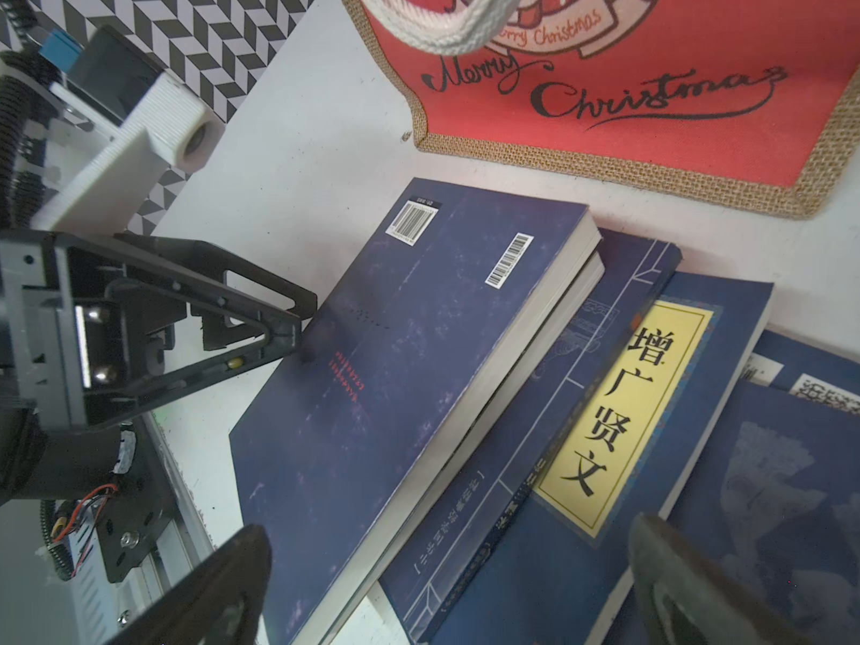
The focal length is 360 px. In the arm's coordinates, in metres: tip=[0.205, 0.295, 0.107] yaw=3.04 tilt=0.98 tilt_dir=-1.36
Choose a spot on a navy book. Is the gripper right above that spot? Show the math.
Navy book: at (547, 592)
Going straight down, the gripper lands at: (485, 534)
Error right in the picture: about 0.022 m
Error up in the picture: about -0.017 m
Picture right, in the arm's axes = (cos(yaw), sin(yaw)) = (cos(3.04), sin(3.04)) = (-0.995, 0.101)
Picture up, in the arm's axes = (-sin(yaw), cos(yaw)) = (-0.101, -0.995)
Move = error right * picture right + error up * picture up = 0.022 * (-0.995, 0.101) + (-0.017) * (-0.101, -0.995) = (-0.020, 0.019) m
New position = tip + move = (0.205, 0.295) + (-0.020, 0.019) = (0.185, 0.314) m
Distance to move = sqrt((-0.020)^2 + 0.019^2) = 0.028 m
Lined up (within 0.02 m)? 0.028 >= 0.02, so no
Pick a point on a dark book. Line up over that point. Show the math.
Dark book: at (788, 366)
Going straight down, the gripper lands at: (485, 534)
Error right in the picture: about 0.116 m
Error up in the picture: about 0.054 m
Picture right, in the arm's axes = (cos(yaw), sin(yaw)) = (cos(3.04), sin(3.04)) = (-0.995, 0.101)
Picture up, in the arm's axes = (-sin(yaw), cos(yaw)) = (-0.101, -0.995)
Move = error right * picture right + error up * picture up = 0.116 * (-0.995, 0.101) + 0.054 * (-0.101, -0.995) = (-0.121, -0.042) m
New position = tip + move = (0.205, 0.295) + (-0.121, -0.042) = (0.084, 0.253) m
Distance to move = sqrt((-0.121)^2 + (-0.042)^2) = 0.128 m
Lined up before moving (within 0.02 m)? 0.128 >= 0.02, so no
